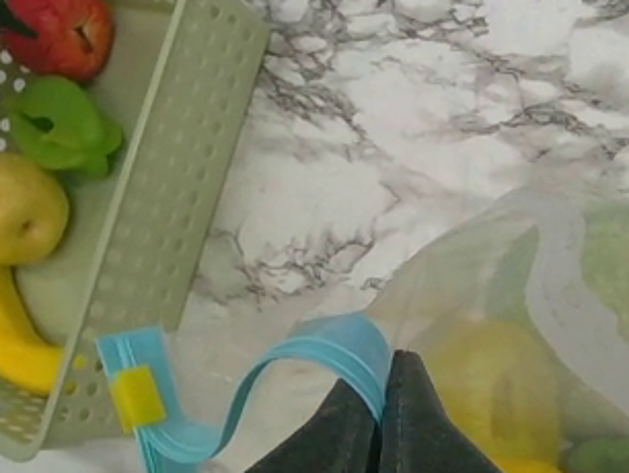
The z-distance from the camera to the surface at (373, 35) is 18.8in.
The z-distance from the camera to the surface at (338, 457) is 3.7in.
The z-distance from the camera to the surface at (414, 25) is 18.2in.
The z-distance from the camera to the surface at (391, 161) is 17.8in.
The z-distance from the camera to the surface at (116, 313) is 18.1in.
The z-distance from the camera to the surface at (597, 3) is 15.9in.
